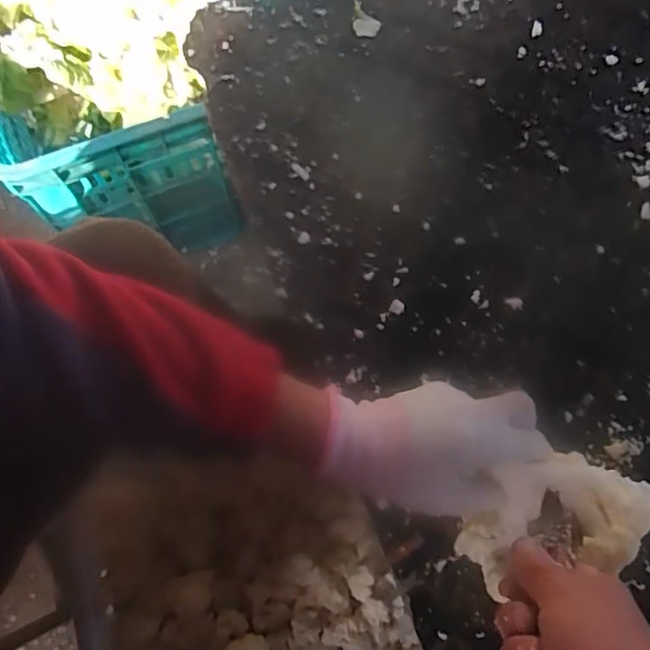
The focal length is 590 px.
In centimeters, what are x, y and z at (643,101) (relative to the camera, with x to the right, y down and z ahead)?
(29.0, -20.1, 53.5)

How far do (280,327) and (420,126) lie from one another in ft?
0.737

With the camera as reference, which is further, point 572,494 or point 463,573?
point 463,573

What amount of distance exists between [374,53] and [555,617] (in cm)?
50.0

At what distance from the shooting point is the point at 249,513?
57.0cm

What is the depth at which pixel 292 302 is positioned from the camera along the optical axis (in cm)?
49.0

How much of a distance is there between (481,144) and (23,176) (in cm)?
45.3

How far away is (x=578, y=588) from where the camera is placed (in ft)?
0.900

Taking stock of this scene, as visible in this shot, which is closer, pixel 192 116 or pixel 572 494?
pixel 572 494

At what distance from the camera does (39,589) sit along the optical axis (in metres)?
0.761

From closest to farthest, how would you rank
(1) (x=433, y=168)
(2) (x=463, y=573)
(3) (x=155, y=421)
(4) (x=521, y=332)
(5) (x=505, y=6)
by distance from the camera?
1. (3) (x=155, y=421)
2. (2) (x=463, y=573)
3. (4) (x=521, y=332)
4. (1) (x=433, y=168)
5. (5) (x=505, y=6)

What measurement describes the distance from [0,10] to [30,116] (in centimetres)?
13.4

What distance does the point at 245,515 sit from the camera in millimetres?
571

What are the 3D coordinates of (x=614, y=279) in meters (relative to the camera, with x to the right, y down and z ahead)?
(0.242, -0.037, 0.483)

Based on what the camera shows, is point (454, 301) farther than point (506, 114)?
No

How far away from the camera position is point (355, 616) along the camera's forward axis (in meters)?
0.525

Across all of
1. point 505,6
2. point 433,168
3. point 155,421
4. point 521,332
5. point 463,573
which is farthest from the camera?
point 505,6

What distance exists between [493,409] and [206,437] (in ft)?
0.575

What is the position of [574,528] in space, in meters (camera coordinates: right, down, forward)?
(0.154, 0.126, 0.346)

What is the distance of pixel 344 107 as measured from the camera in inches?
21.59

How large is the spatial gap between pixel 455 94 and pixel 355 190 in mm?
133

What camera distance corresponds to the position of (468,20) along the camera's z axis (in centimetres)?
57.5

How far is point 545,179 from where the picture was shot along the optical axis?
20.43 inches
